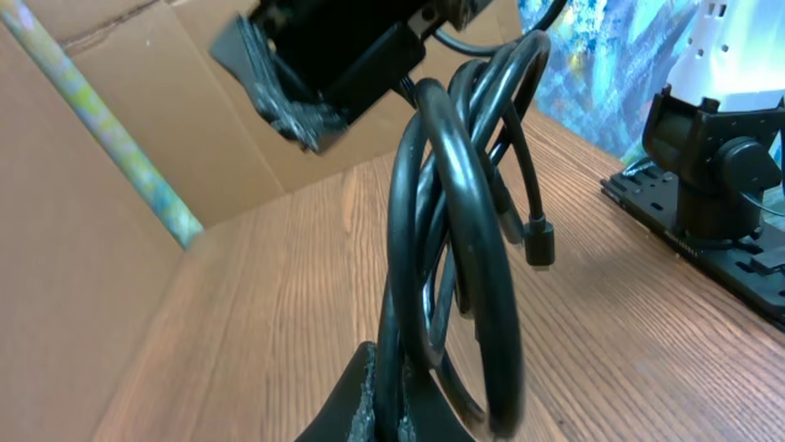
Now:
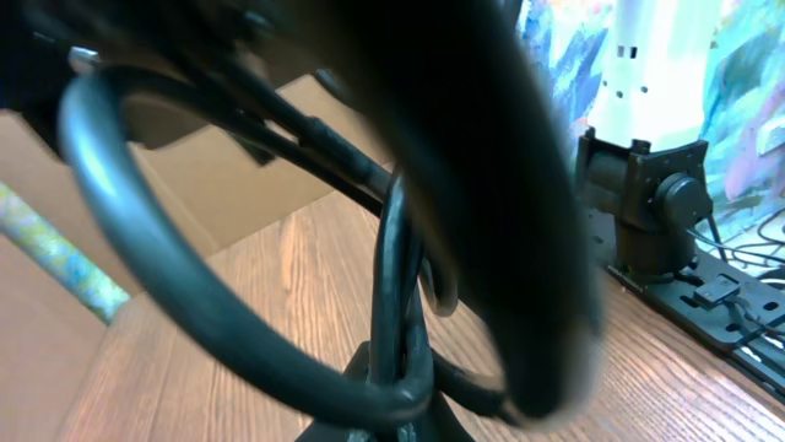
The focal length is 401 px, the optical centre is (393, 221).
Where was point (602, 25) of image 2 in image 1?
[693, 2]
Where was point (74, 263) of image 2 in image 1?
[160, 191]
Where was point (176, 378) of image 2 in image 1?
[244, 296]
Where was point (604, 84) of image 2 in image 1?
[687, 42]
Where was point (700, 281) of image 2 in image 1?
[760, 250]
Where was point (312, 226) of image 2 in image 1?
[373, 179]
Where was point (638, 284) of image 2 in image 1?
[693, 249]
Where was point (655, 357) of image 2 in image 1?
[701, 316]
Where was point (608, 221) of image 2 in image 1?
[671, 190]
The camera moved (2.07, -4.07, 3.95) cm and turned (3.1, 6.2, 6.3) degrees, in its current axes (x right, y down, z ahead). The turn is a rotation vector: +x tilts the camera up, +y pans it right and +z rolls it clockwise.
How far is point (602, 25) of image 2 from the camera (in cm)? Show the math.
Match in image 1: (693, 2)
Lens distortion: small
With the camera's turn undone = (693, 2) rotated by (-3.1, -6.2, -6.3) degrees = (602, 16)
Parallax in y = 16 - 25 = -9 px, too small to triangulate
Depth ~ 83.6 cm
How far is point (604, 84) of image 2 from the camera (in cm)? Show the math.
Match in image 1: (687, 42)
Lens distortion: small
With the camera's turn undone = (687, 42) rotated by (-3.1, -6.2, -6.3) degrees = (602, 52)
Parallax in y = 52 - 84 = -32 px
Pixels from centre = 52 - 221 = -169 px
Depth = (focal length * move down - pixels from centre * move ahead) / parallax = (401 * (-4.07) - (-169) * 3.95) / (-32) = (-1632.07 - (-667.55)) / (-32) = -964.52 / (-32) = 30.1 cm
